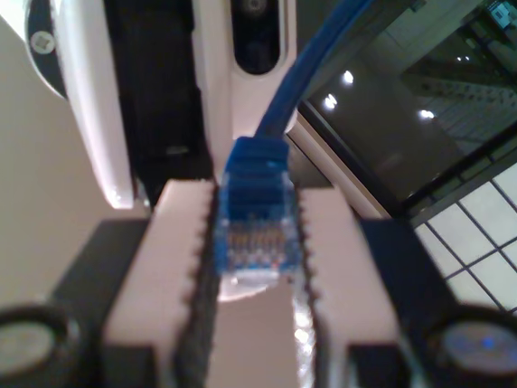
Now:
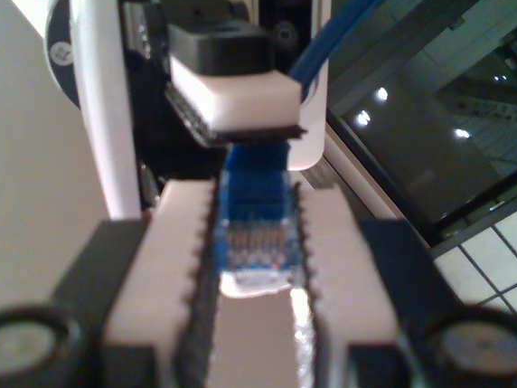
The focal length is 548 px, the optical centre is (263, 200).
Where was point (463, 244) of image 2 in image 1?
[429, 221]
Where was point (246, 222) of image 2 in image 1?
moved
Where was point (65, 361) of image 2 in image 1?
on the gripper
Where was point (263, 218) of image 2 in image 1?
moved
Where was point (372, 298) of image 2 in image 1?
moved
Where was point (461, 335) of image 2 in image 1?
on the gripper
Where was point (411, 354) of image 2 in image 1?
on the gripper
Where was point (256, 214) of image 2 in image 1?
moved
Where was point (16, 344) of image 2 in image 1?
on the gripper
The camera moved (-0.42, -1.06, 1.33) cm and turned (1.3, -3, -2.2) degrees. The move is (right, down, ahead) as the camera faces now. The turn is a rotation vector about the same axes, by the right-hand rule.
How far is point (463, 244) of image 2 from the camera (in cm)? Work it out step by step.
In image 1: (429, 221)
Lens distortion: small
Without the rotation = (429, 221) rotated by (-1.3, 3, 2.2) degrees = (460, 241)
Parallax in x = 460 − 463 = -3 px, too small to triangulate
Depth by eye ≈ 231.9 cm
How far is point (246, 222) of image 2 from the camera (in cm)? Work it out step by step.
In image 1: it moved, so can't triangulate
Depth by eye ≈ 11.6 cm
